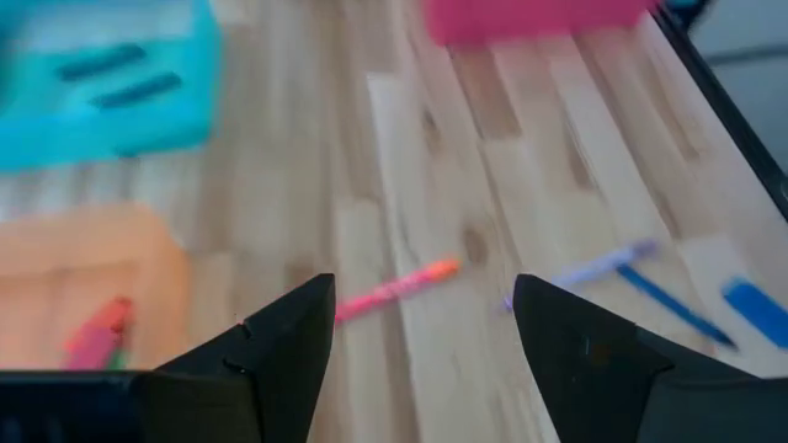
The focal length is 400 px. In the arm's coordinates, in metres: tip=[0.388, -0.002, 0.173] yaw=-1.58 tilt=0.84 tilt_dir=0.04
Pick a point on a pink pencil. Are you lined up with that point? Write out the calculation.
Pink pencil: at (395, 289)
Where the gripper would land, going straight down: (428, 381)
Gap right in the picture ≈ -0.023 m
Gap up in the picture ≈ 0.065 m
Picture right, in the arm's axes = (cos(yaw), sin(yaw)) = (cos(-1.58), sin(-1.58)) = (-0.009, -1.000)
Picture up, in the arm's axes = (-sin(yaw), cos(yaw)) = (1.000, -0.009)
Move = gap right · picture right + gap up · picture up = -0.023 · (-0.009, -1.000) + 0.065 · (1.000, -0.009) = (0.065, 0.022) m
Goal = tip + move = (0.388, -0.002) + (0.065, 0.022) = (0.453, 0.020) m
Distance to move = √(0.065² + 0.022²) = 0.069 m
Lined up (within 0.02 m)? 0.069 ≥ 0.02, so no
